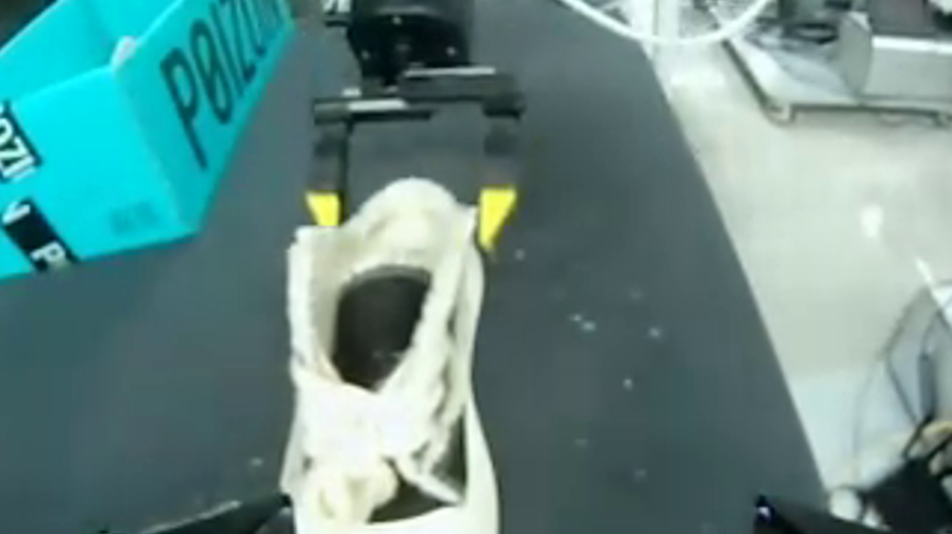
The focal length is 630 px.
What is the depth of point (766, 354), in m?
0.333
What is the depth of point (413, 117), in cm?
38.5
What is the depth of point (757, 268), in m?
1.369
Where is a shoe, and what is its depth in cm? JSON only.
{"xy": [389, 422], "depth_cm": 23.3}
